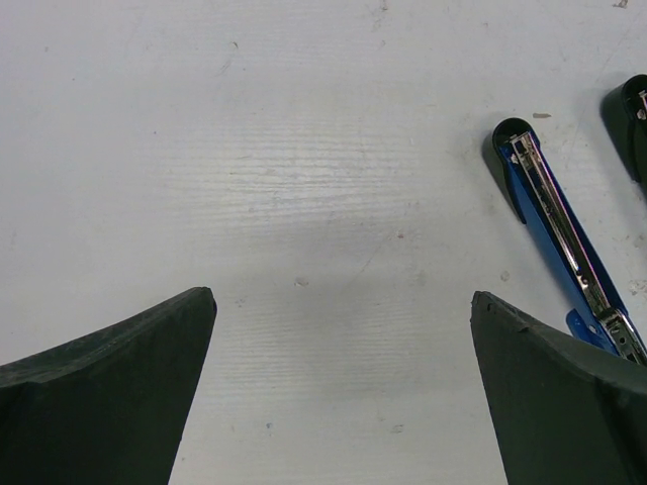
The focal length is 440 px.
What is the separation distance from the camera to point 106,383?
89mm

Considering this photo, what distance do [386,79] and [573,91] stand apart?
12.7 cm

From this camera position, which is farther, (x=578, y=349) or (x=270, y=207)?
(x=270, y=207)

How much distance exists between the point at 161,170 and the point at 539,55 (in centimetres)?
25.6

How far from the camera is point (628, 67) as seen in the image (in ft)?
0.917

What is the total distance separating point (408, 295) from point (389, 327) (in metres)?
0.025

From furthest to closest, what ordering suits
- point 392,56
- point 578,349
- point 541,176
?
point 392,56
point 541,176
point 578,349

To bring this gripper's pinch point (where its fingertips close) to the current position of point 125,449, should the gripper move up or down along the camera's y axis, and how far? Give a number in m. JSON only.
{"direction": "down", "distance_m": 0.026}

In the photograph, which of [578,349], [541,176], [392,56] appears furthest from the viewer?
[392,56]

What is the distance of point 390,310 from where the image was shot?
28.8cm

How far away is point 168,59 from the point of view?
0.277 metres

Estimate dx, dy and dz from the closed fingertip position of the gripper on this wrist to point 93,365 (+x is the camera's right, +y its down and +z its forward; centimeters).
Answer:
(-5.0, 0.4, -6.4)

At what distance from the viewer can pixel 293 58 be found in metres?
0.278

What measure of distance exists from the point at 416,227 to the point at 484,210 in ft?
0.157

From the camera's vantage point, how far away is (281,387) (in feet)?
0.950

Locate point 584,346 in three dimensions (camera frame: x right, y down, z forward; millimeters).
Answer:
(56, 22, 89)

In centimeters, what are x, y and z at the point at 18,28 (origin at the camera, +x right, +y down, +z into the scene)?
(-18.2, -12.8, 27.5)

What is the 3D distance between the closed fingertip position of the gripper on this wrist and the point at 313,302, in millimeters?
139

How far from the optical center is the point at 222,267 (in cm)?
28.5

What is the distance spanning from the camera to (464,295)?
288 millimetres

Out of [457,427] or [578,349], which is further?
[457,427]

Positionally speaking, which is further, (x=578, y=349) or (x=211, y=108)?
(x=211, y=108)

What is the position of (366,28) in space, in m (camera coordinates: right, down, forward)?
(0.028, -0.136, 0.277)

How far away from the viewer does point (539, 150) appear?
26.1 cm

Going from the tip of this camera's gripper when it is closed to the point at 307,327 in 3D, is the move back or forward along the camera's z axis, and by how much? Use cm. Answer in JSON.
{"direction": "forward", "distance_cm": 13.8}

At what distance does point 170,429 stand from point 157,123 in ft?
0.695
